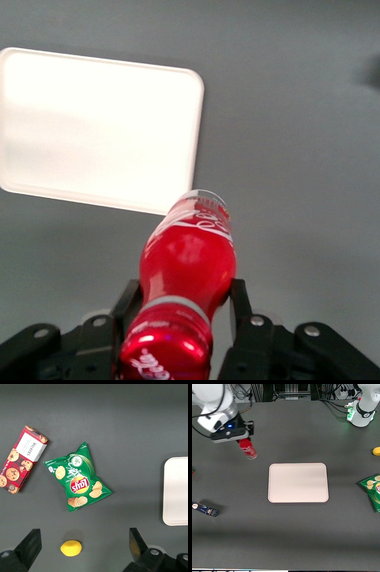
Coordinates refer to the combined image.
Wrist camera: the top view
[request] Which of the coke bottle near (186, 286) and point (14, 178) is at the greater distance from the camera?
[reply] Farther: point (14, 178)
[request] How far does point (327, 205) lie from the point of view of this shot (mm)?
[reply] 561 millimetres.
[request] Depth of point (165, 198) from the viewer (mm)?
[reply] 584 millimetres.
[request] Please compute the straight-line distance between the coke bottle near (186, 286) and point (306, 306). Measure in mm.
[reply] Best guess: 559 millimetres.
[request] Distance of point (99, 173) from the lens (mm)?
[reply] 588 millimetres.
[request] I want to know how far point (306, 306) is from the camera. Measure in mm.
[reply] 598 millimetres.
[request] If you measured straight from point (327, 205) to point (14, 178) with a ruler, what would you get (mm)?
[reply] Roughly 603 millimetres in a straight line.
